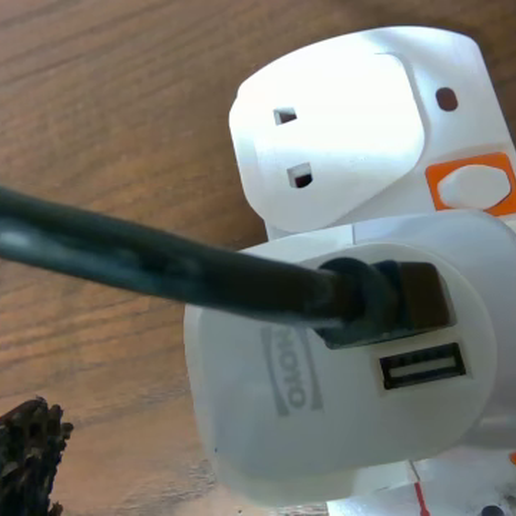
- With depth held fixed, what translation aligns the gripper with the orange switch located at (475, 188), in cm?
= right 4.9, then up 4.0
- How does the arm need to move the fingertips, in the gripper frame, to reach the chunky white adapter located at (364, 359), in cm?
= right 1.6, then up 2.3, then back 0.8
- depth of the orange switch located at (475, 188)
In cm, please. Leave out the unit.
= 11.1
